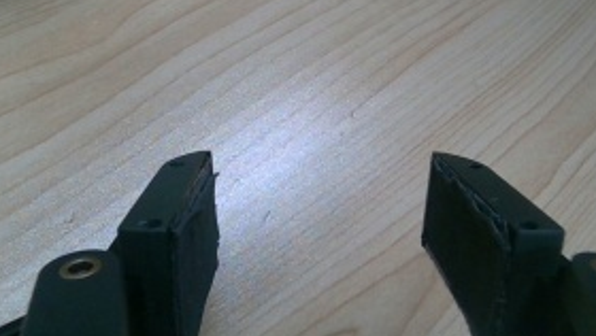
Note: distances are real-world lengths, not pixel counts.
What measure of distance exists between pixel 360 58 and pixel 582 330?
131mm

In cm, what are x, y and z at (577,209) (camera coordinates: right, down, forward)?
(10.2, 1.5, 16.8)

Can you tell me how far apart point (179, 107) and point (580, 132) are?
0.155m

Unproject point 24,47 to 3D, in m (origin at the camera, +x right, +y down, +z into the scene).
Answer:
(-0.086, -0.038, 0.146)

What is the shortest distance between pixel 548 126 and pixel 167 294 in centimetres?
16.5

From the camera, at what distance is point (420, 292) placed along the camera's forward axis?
14.0 cm

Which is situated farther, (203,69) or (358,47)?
(358,47)

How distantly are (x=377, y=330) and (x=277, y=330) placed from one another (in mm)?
29

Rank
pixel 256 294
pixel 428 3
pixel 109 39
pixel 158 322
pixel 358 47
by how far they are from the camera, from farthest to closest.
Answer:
pixel 428 3
pixel 358 47
pixel 109 39
pixel 256 294
pixel 158 322

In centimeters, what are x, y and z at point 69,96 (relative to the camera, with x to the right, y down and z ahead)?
(-7.0, -2.2, 14.2)

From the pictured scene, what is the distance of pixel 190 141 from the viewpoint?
0.145 m

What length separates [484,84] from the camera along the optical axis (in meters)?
0.185

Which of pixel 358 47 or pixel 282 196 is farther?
pixel 358 47

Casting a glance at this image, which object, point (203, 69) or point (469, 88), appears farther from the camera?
point (469, 88)

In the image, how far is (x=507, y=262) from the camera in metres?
0.075

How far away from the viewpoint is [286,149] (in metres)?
0.151

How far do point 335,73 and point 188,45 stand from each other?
52 millimetres

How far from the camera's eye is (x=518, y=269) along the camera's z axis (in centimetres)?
7.5

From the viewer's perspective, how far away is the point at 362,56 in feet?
0.580

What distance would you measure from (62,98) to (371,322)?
11.5 cm

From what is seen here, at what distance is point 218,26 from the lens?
0.548 ft

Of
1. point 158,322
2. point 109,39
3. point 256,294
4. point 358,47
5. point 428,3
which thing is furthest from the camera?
point 428,3

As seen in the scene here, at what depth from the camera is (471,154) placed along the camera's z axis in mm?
168
